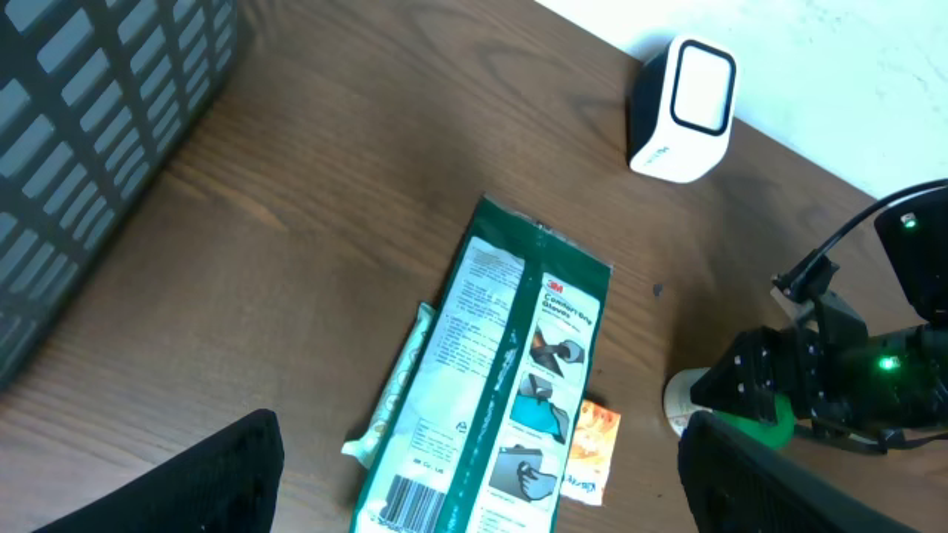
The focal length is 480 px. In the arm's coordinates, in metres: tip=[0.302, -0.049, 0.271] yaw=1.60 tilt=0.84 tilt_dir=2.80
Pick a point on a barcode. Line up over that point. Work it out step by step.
Barcode: pixel (412, 501)
Going straight down, the gripper lands at: (329, 423)
Offset right in the image ≈ 0.053 m
Offset up in the image ≈ -0.047 m
Image right, in the arm's axes = (cos(yaw), sin(yaw)) = (cos(1.60), sin(1.60)) = (-0.029, 1.000)
Image up, in the arm's axes = (-sin(yaw), cos(yaw)) = (-1.000, -0.029)
Move = offset right × image right + offset up × image up = 0.053 × (-0.029, 1.000) + (-0.047) × (-1.000, -0.029) = (0.045, 0.054) m
Target = tip + move = (0.302, -0.049) + (0.045, 0.054) = (0.347, 0.005) m
Distance to move = √(0.045² + 0.054²) = 0.070 m
Lined up already (within 0.02 m)? 0.070 ≥ 0.02, so no
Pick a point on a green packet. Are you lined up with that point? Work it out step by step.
Green packet: pixel (468, 465)
Going straight down, the gripper lands at: (329, 423)
Offset right in the image ≈ 0.090 m
Offset up in the image ≈ -0.027 m
Image right, in the arm's axes = (cos(yaw), sin(yaw)) = (cos(1.60), sin(1.60)) = (-0.029, 1.000)
Image up, in the arm's axes = (-sin(yaw), cos(yaw)) = (-1.000, -0.029)
Move = offset right × image right + offset up × image up = 0.090 × (-0.029, 1.000) + (-0.027) × (-1.000, -0.029) = (0.024, 0.091) m
Target = tip + move = (0.302, -0.049) + (0.024, 0.091) = (0.326, 0.042) m
Distance to move = √(0.024² + 0.091²) = 0.094 m
Lined up (within 0.02 m)? 0.094 ≥ 0.02, so no
